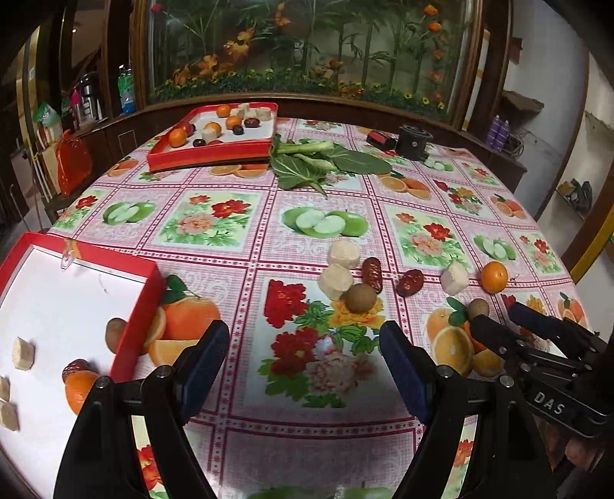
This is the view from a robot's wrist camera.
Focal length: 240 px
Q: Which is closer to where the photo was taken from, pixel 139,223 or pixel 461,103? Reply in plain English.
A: Looks like pixel 139,223.
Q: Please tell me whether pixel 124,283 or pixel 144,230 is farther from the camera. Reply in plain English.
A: pixel 144,230
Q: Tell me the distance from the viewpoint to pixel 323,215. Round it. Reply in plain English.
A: Approximately 24 cm.
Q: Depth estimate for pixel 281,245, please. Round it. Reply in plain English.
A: The depth is 21 cm.
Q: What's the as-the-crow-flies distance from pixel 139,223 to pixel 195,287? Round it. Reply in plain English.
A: Somewhere around 12 cm.
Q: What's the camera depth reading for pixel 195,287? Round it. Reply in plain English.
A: It's 17 cm away.
